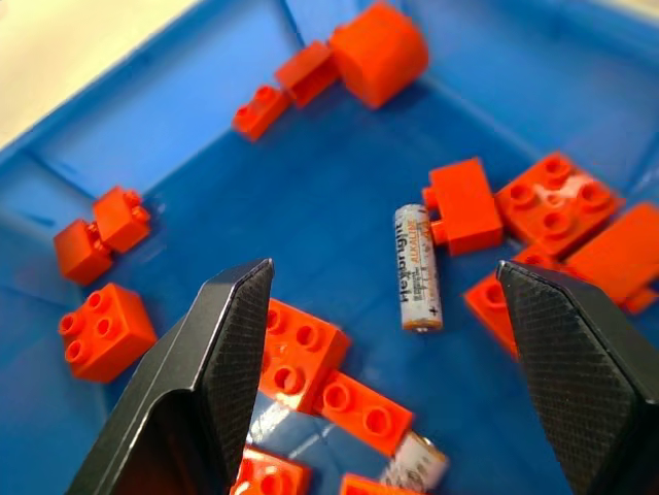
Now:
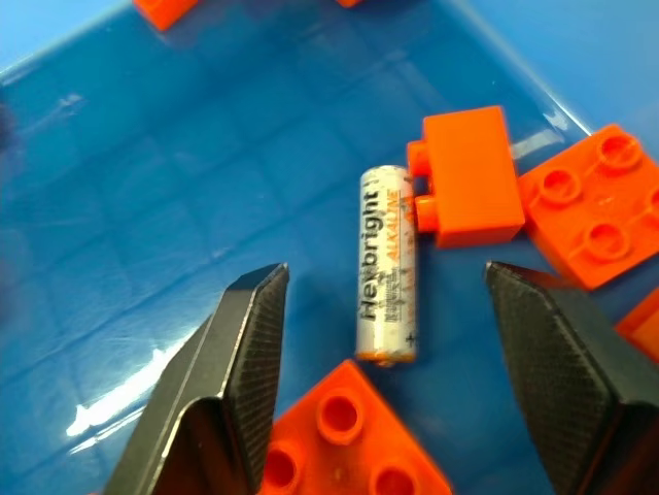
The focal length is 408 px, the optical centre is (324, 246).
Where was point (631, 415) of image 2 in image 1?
on the gripper
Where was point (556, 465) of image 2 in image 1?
on the gripper
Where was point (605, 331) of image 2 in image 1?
on the gripper
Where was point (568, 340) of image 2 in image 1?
on the gripper
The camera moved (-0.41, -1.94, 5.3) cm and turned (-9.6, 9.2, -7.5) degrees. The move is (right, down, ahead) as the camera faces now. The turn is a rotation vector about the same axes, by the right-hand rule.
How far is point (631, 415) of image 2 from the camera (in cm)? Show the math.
Same point in image 1: it moves with the camera, so can't triangulate
Estimated depth ≈ 5.6 cm
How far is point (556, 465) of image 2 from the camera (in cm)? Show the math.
Same point in image 1: it moves with the camera, so can't triangulate
Estimated depth ≈ 6.9 cm
